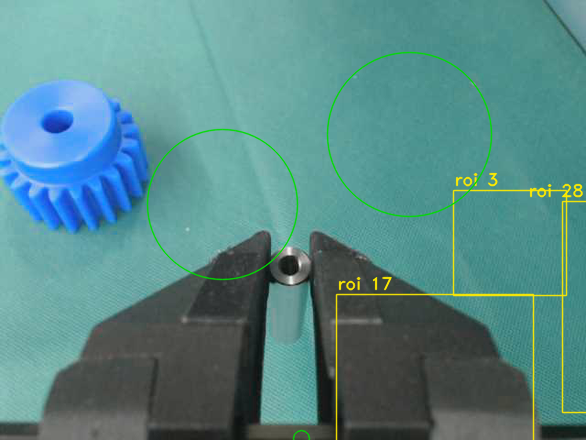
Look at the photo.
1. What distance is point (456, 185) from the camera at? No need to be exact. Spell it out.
Thirty-one centimetres
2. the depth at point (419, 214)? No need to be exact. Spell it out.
Thirty centimetres
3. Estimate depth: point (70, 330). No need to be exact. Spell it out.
Twenty-six centimetres
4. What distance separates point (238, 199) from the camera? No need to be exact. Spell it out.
Thirty centimetres
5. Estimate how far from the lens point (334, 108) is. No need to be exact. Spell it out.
Thirty-three centimetres
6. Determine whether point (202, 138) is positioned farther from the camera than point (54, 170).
Yes
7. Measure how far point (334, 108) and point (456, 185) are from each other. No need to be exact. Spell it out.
Eight centimetres
